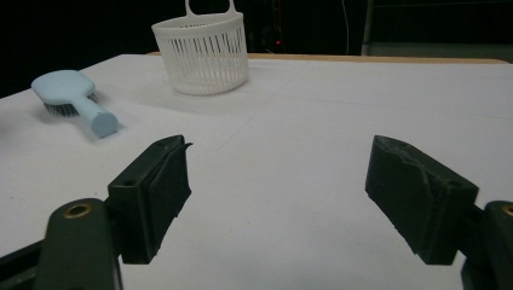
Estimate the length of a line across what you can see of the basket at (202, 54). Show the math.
True size ≈ 12.2 cm
Opposite edges: (159, 52), (244, 41)
Size in the image = sqrt((244 - 159)^2 + (52 - 41)^2) = 86 px
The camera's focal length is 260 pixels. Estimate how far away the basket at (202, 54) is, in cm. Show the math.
Distance from the camera = focal length * true size / size in the image = 260 * 12.2 / 86 = 36.9 cm
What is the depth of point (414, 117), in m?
0.265
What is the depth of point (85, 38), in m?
1.162
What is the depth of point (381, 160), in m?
0.089
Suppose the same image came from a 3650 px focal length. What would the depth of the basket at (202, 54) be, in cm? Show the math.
Distance from the camera = focal length * true size / size in the image = 3650 * 12.2 / 86 = 517.8 cm
